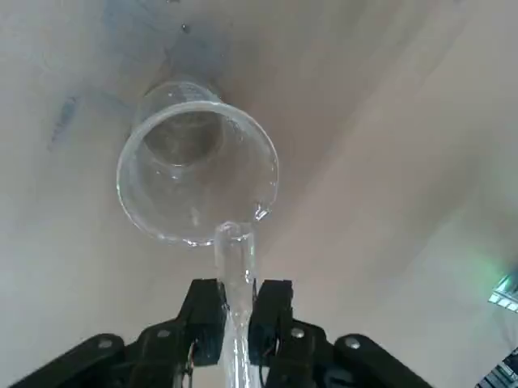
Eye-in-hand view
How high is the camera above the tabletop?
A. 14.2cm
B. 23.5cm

B

